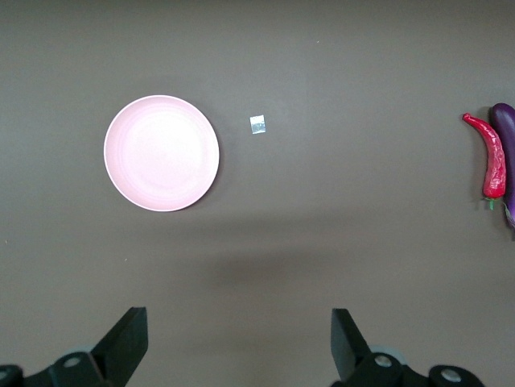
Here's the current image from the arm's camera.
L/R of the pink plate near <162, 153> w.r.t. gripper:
Left.
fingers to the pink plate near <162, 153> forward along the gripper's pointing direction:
399 mm.
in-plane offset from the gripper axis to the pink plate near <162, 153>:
Left 164 mm, up 105 mm.
